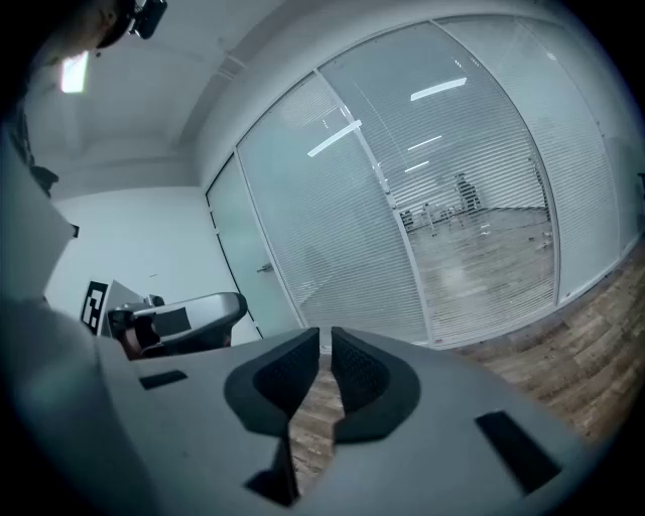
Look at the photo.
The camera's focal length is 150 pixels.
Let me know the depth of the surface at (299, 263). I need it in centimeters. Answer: Its depth is about 145.4 cm.
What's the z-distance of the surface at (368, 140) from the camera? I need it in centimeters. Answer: It's roughly 91.6 cm from the lens.
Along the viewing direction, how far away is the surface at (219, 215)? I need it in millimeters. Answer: Close to 2057 mm.
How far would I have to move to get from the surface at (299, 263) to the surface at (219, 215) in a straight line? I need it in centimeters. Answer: About 167.3 cm.
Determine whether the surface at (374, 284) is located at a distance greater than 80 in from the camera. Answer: no
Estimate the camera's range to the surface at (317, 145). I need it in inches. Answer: It's about 42.9 in away.
